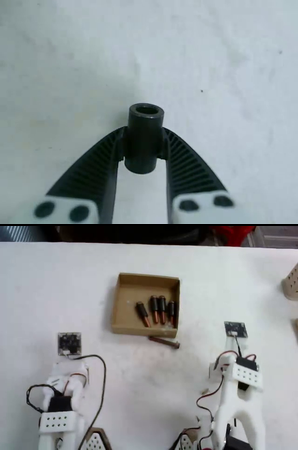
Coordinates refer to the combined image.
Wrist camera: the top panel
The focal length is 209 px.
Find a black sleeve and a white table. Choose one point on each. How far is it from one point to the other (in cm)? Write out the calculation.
Black sleeve: at (146, 119), depth ≈ 11.2 cm
White table: at (223, 56), depth ≈ 12.9 cm
Difference in the image plane ≈ 6.0 cm
Depth difference = 12.9 - 11.2 = 1.7 cm
Total distance = √(difference in the image plane² + depth difference²) = √(6.0² + 1.7²) = 6.2 cm
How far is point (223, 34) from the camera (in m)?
0.13
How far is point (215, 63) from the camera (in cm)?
13.0
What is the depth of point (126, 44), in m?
0.13
